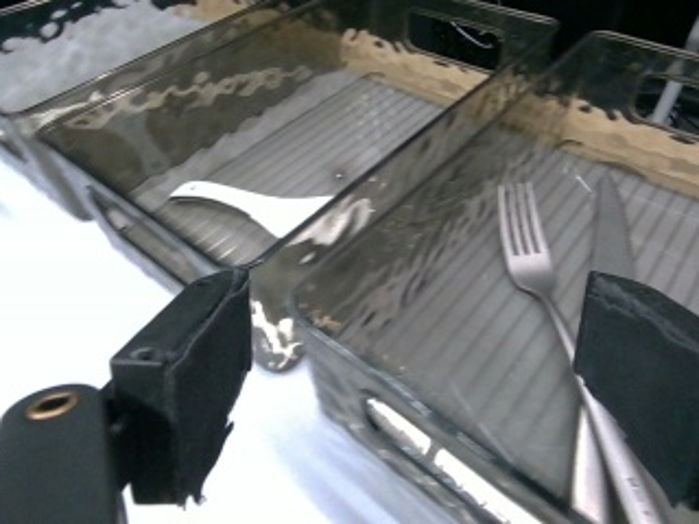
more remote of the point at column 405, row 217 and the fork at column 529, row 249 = The fork at column 529, row 249.
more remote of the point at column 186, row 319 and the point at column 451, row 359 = The point at column 451, row 359.
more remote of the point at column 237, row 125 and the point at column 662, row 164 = The point at column 237, row 125.
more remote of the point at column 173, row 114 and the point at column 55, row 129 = The point at column 173, row 114.
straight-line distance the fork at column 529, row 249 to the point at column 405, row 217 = 3.4 in.
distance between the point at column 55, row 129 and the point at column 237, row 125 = 4.6 in.
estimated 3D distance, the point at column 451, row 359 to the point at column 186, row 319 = 6.6 in.
